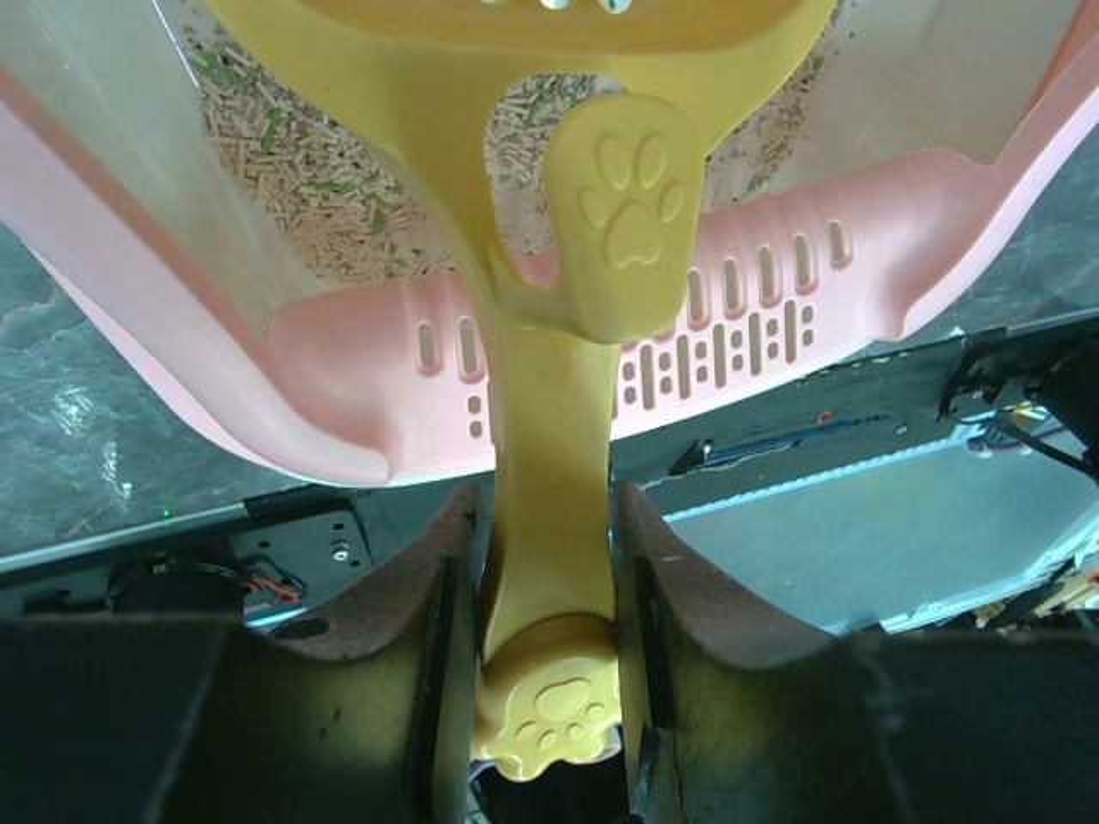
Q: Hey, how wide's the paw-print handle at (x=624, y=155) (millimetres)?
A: 19 mm or so.
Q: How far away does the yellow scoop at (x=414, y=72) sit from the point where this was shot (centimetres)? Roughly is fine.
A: It's about 8 cm away.
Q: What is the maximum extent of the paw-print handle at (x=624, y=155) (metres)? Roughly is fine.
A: 0.03 m.
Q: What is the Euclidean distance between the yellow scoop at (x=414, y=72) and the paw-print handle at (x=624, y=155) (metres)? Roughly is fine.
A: About 0.03 m, straight-line.
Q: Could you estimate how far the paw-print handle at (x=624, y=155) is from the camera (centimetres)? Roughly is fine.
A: About 8 cm from the camera.
